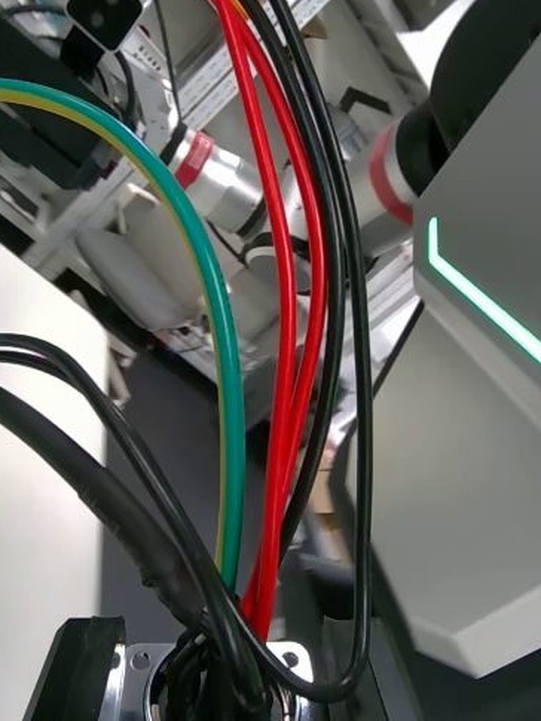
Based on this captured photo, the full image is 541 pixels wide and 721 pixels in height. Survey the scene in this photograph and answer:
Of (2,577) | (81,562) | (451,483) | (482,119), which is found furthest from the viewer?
(81,562)

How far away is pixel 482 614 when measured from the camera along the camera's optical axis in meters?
0.190

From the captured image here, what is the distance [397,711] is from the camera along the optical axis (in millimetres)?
87

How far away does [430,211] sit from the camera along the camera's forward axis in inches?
11.04

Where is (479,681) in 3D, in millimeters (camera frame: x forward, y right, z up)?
(193, 69, -107)

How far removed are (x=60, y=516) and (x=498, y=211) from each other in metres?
0.553

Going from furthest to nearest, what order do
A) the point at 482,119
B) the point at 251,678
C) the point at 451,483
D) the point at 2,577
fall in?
the point at 2,577 > the point at 482,119 > the point at 451,483 > the point at 251,678

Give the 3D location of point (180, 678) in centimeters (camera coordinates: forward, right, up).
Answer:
(8.9, -1.4, -5.0)

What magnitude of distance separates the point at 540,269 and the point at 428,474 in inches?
3.51

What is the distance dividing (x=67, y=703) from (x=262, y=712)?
0.029 m

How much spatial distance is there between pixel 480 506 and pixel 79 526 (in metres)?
0.536

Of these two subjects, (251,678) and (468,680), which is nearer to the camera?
(251,678)

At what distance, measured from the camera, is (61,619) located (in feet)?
1.732

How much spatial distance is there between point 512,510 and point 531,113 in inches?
6.07

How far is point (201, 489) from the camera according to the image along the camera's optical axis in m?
2.349

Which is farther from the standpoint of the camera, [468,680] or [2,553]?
[2,553]

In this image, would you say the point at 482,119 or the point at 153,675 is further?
the point at 482,119

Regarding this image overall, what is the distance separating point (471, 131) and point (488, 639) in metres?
0.211

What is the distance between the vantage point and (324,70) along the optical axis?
2610mm

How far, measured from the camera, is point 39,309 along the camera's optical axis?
36.20 inches

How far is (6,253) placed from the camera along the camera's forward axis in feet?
3.170

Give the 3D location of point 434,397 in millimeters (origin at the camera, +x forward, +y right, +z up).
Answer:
(253, 70, -16)

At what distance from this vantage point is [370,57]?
2623 mm
